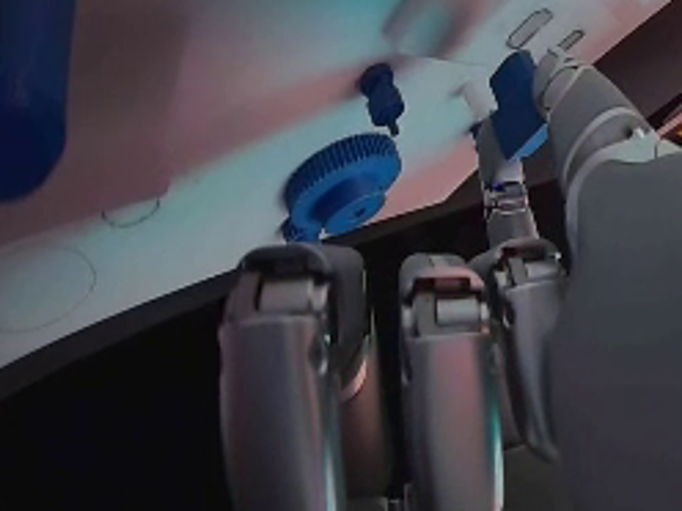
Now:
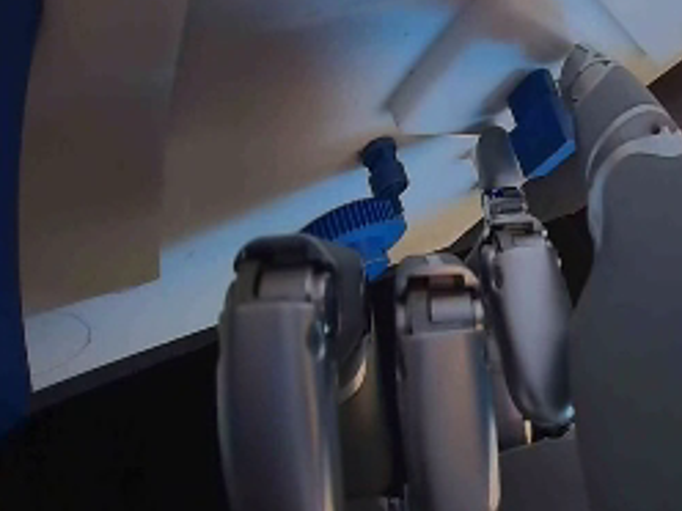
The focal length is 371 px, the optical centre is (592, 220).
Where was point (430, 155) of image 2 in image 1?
[425, 86]
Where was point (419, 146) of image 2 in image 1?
[415, 72]
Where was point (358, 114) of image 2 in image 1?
[358, 37]
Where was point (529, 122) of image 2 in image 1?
moved
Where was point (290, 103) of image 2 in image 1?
[296, 21]
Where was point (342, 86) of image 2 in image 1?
[344, 7]
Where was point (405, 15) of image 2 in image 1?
out of view
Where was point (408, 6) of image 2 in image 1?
out of view
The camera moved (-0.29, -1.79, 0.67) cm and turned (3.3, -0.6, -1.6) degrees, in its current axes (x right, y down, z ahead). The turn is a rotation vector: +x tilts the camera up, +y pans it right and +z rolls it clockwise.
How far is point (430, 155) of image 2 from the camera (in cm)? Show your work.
In image 1: (425, 86)
Lens distortion: too large to triangulate
Depth by eye ≈ 15.4 cm
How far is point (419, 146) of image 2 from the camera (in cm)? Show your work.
In image 1: (415, 72)
Lens distortion: too large to triangulate
Depth by eye ≈ 14.2 cm
